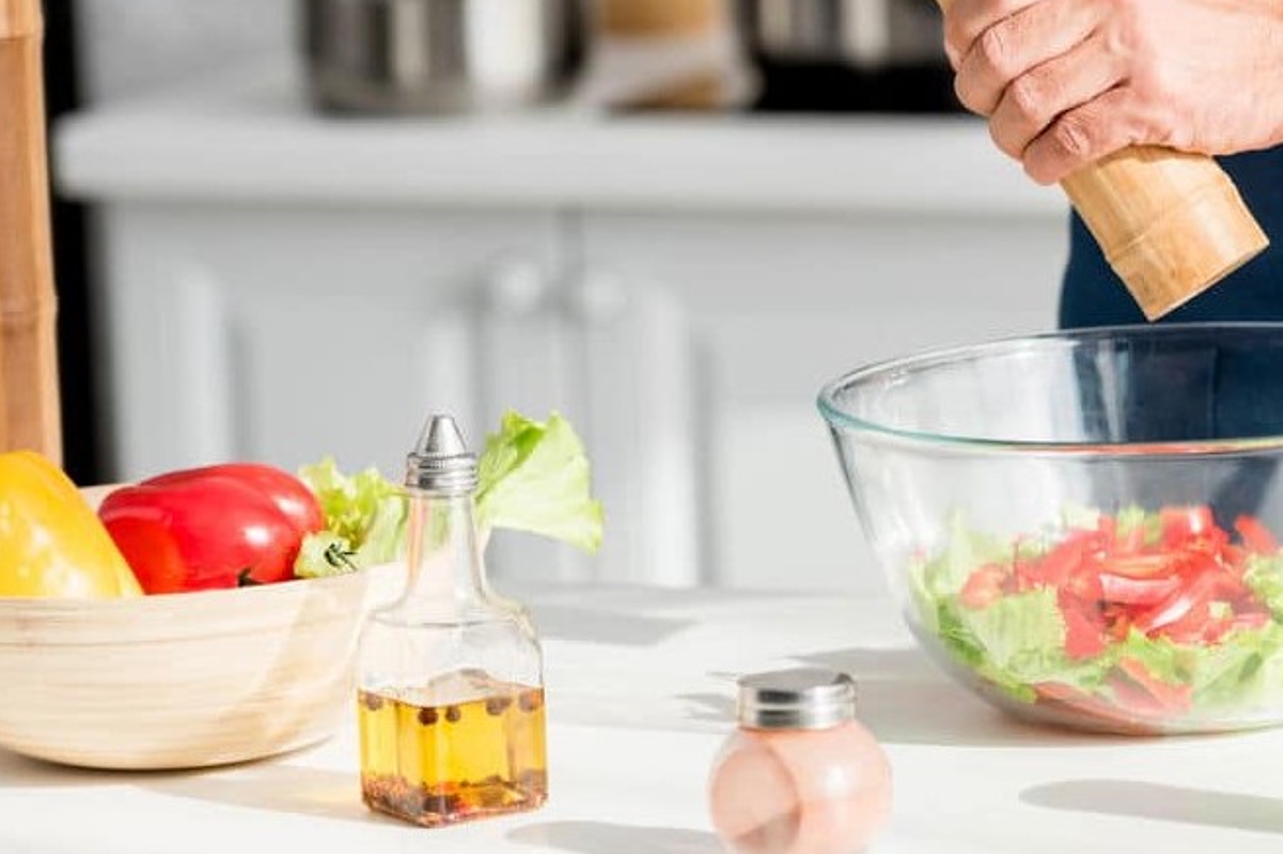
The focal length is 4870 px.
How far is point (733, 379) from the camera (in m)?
3.11
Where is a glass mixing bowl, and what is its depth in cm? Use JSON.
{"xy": [1168, 510], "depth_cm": 170.9}
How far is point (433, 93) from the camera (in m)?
3.13
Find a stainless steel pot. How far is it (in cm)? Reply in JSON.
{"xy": [441, 0], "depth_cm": 313.2}
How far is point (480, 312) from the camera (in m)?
3.14
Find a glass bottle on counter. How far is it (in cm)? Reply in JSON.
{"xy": [451, 663], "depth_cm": 166.8}
